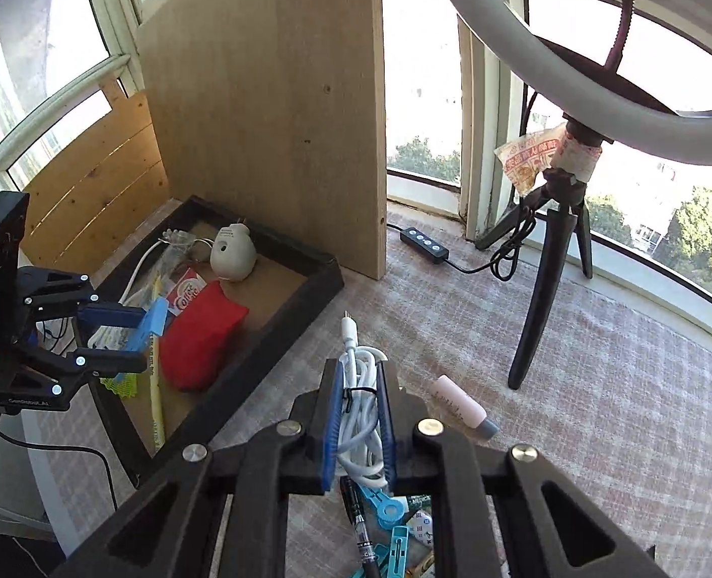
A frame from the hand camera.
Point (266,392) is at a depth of 29.5 centimetres.
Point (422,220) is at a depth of 40.5 centimetres.
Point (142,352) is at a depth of 17.1 centimetres.
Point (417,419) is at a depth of 8.5 centimetres.
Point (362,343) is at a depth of 31.2 centimetres.
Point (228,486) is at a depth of 6.4 centimetres.
